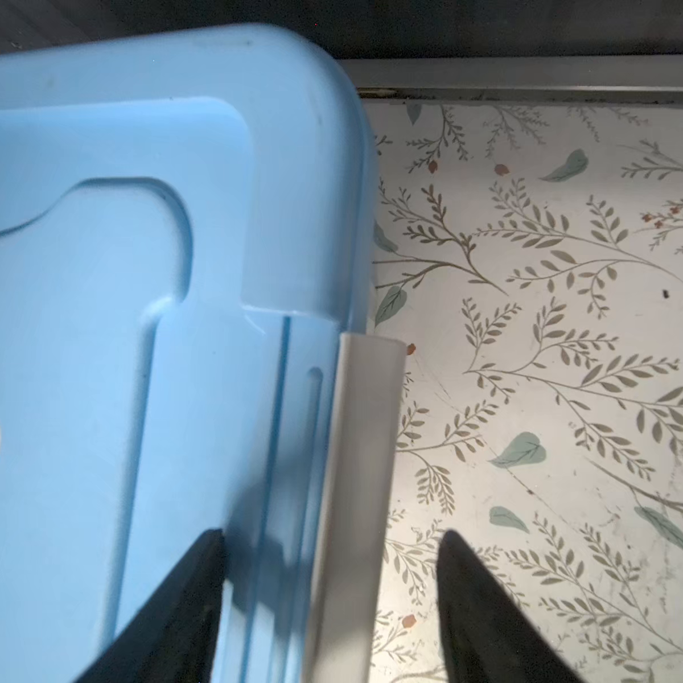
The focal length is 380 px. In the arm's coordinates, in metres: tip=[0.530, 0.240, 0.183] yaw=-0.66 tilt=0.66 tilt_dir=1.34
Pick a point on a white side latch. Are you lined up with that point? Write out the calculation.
White side latch: at (361, 473)
Going straight down, the gripper lands at: (327, 551)
Error right in the picture ~ 0.010 m
Error up in the picture ~ 0.019 m
Picture right, in the arm's axes = (cos(yaw), sin(yaw)) = (cos(-0.66), sin(-0.66)) = (0.790, -0.613)
Picture up, in the arm's axes = (-sin(yaw), cos(yaw)) = (0.613, 0.790)
Move = error right * picture right + error up * picture up = 0.010 * (0.790, -0.613) + 0.019 * (0.613, 0.790) = (0.020, 0.009) m
Target = tip + move = (0.530, 0.240) + (0.020, 0.009) = (0.550, 0.249) m
Distance to move = sqrt(0.020**2 + 0.009**2) = 0.022 m
Lined up (within 0.02 m)? 0.022 >= 0.02, so no
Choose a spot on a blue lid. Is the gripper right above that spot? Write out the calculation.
Blue lid: at (42, 266)
Going straight down, the gripper lands at: (327, 551)
Error right in the picture ~ -0.088 m
Error up in the picture ~ 0.072 m
Picture right, in the arm's axes = (cos(yaw), sin(yaw)) = (cos(-0.66), sin(-0.66)) = (0.790, -0.613)
Picture up, in the arm's axes = (-sin(yaw), cos(yaw)) = (0.613, 0.790)
Move = error right * picture right + error up * picture up = -0.088 * (0.790, -0.613) + 0.072 * (0.613, 0.790) = (-0.025, 0.111) m
Target = tip + move = (0.530, 0.240) + (-0.025, 0.111) = (0.505, 0.351) m
Distance to move = sqrt((-0.025)**2 + 0.111**2) = 0.114 m
Lined up (within 0.02 m)? 0.114 >= 0.02, so no
